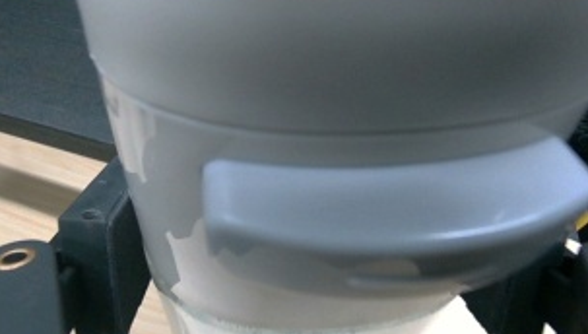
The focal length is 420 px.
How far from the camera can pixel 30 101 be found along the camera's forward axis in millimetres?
234

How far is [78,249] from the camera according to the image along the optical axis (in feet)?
0.231

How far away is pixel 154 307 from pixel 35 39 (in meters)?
0.231

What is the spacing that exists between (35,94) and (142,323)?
199 mm

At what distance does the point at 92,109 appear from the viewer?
0.235 meters

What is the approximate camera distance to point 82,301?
0.072 metres

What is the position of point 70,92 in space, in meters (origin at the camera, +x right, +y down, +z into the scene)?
(-0.138, -0.046, 0.246)

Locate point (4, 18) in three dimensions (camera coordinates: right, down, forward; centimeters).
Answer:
(-23.4, -12.0, 31.2)

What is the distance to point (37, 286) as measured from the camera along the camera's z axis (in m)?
0.058

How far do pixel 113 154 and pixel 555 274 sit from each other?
0.202 m

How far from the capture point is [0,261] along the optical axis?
0.063 meters

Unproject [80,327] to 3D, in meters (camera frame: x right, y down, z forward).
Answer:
(-0.038, 0.029, 0.074)

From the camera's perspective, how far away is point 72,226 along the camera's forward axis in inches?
2.75

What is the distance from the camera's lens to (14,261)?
0.213 ft

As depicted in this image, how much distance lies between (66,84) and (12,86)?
0.109ft

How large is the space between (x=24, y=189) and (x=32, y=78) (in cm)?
22.2

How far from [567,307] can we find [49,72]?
0.947ft

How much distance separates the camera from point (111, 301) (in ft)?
0.238
